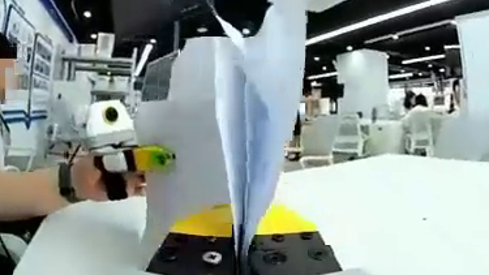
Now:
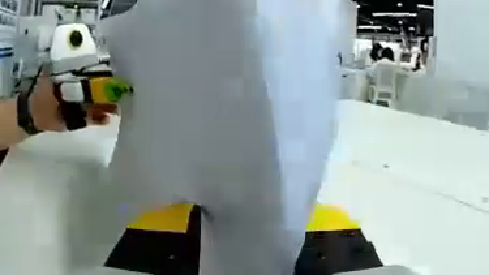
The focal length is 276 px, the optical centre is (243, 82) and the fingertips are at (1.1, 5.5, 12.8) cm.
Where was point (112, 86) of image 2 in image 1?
[157, 154]
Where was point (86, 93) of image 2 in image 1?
[130, 162]
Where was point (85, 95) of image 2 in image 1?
[129, 165]
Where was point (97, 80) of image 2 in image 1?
[140, 149]
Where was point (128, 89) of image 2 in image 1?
[170, 155]
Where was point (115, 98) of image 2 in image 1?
[158, 165]
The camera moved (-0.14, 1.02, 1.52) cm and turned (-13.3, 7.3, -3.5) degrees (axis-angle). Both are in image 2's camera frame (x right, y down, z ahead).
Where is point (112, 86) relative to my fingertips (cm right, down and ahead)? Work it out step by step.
In image 1: (157, 154)
Lens distortion: too large to triangulate
Estimated depth ≈ 26.9 cm
Right of the camera ≈ -13.8 cm
Down from the camera ≈ 0.4 cm
From the fingertips = (right, down, depth) - fingertips = (-13.8, 0.4, 26.9) - (1.1, 5.5, 12.8) = (-14.9, -5.1, 14.1) cm
Between the fingers? no
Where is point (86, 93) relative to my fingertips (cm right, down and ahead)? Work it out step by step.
In image 1: (130, 162)
Lens distortion: too large to triangulate
Estimated depth ≈ 27.7 cm
Right of the camera ≈ -17.8 cm
Down from the camera ≈ 1.2 cm
From the fingertips = (right, down, depth) - fingertips = (-17.8, 1.2, 27.7) - (1.1, 5.5, 12.8) = (-18.9, -4.3, 14.9) cm
Between the fingers? no
